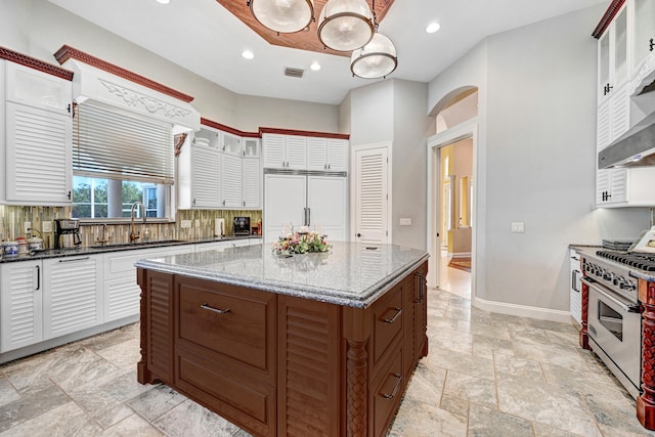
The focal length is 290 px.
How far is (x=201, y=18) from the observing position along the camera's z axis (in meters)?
3.21

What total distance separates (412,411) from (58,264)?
3.13 metres

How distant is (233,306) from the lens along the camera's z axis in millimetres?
1497

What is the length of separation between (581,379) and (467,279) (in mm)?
3421

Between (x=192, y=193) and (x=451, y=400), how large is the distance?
3839 mm

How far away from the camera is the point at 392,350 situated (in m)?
1.56

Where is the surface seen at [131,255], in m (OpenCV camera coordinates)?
(-2.10, 0.40, 3.06)

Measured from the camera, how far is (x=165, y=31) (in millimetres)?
3430

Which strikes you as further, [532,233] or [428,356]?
[532,233]

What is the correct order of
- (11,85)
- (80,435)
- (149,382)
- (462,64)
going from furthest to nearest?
(462,64), (11,85), (149,382), (80,435)

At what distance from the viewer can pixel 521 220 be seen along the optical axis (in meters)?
3.40

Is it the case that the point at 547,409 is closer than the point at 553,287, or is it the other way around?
the point at 547,409

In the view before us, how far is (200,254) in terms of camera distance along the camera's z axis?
2109 millimetres

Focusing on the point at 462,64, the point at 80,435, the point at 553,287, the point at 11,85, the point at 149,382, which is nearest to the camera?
the point at 80,435

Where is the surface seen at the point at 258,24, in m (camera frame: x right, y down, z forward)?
(-0.79, -2.23, 3.28)

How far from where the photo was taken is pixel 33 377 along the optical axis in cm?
212

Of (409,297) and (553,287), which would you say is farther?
(553,287)

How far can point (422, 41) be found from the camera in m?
3.64

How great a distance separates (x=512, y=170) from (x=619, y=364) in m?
2.19

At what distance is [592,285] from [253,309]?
2.72 metres

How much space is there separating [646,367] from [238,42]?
187 inches

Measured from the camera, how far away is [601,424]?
5.39 feet

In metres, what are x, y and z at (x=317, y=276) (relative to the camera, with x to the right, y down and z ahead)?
(-0.05, 0.29, 1.40)
